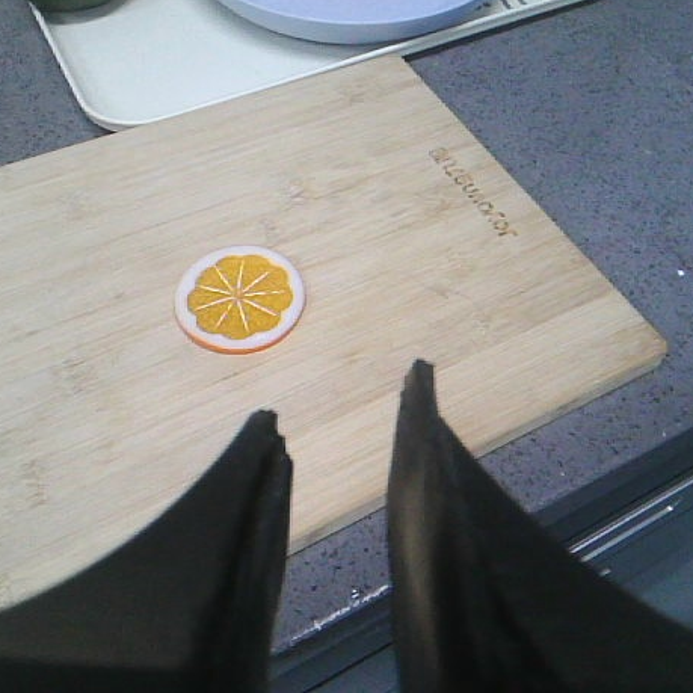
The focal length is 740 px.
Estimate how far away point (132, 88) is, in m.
0.440
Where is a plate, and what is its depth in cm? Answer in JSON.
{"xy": [393, 5], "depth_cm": 49.8}
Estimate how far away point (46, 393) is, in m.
0.301
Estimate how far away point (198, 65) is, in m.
0.455
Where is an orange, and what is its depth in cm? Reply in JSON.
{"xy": [239, 299], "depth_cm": 32.9}
